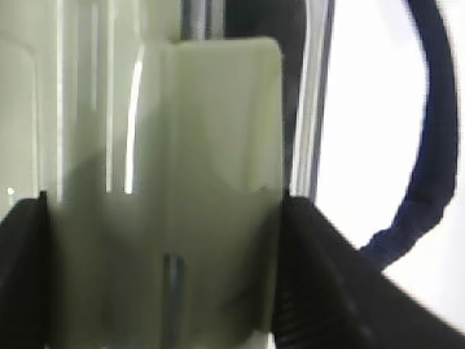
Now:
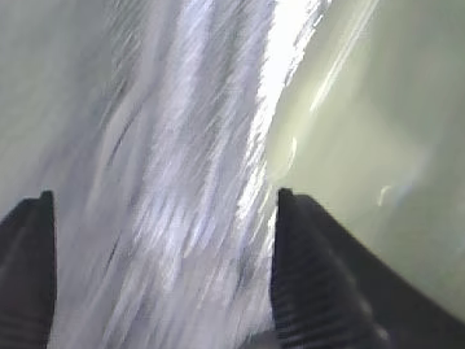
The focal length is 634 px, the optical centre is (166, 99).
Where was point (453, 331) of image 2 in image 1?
on the gripper
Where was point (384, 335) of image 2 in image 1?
on the gripper
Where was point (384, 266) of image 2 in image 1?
on the gripper
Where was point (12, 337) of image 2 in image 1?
on the gripper
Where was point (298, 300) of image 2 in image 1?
on the gripper
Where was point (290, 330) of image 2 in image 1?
on the gripper
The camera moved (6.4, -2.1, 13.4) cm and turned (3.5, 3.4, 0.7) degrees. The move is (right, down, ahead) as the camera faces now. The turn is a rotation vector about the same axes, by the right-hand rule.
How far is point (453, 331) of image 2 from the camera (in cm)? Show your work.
In image 1: it moves with the camera, so can't triangulate
Estimated depth ≈ 7.4 cm
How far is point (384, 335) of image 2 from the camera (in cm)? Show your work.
In image 1: it moves with the camera, so can't triangulate
Estimated depth ≈ 7.3 cm
